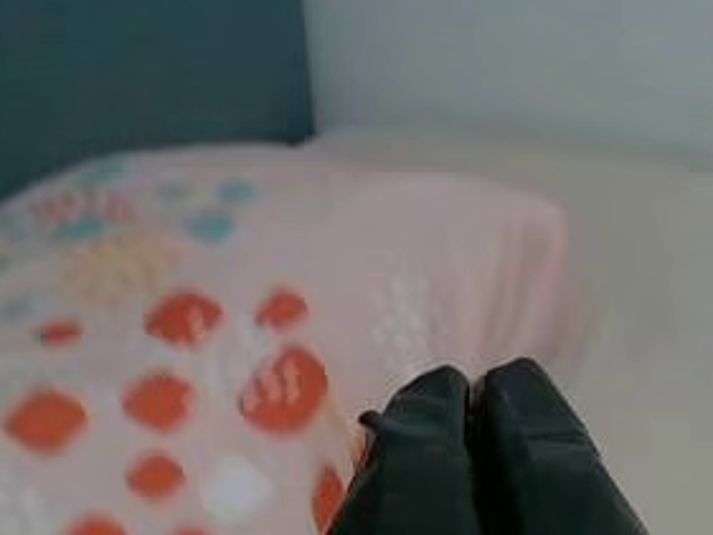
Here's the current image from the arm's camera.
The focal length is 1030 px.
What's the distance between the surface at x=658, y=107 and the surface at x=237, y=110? About 13.9 in
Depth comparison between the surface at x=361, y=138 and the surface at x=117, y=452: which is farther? The surface at x=361, y=138
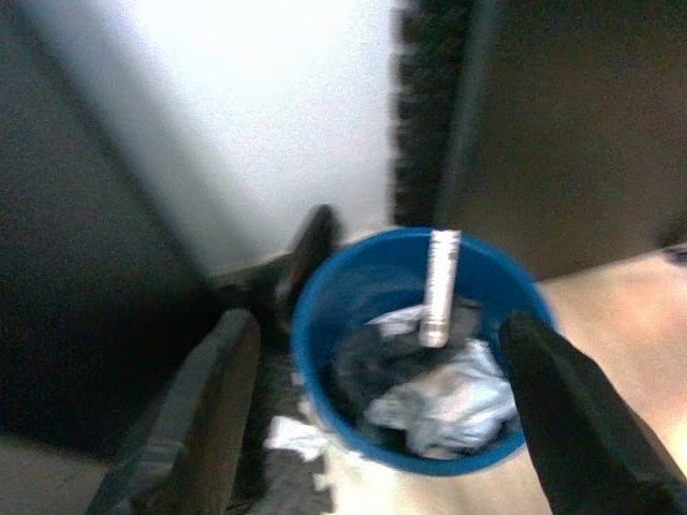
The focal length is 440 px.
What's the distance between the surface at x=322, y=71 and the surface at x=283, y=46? About 2.3 in
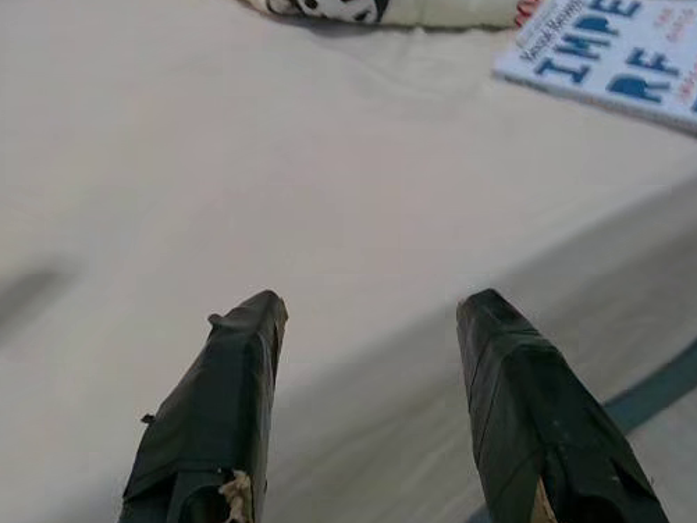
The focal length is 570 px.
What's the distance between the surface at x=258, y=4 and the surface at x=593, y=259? About 18.8 in
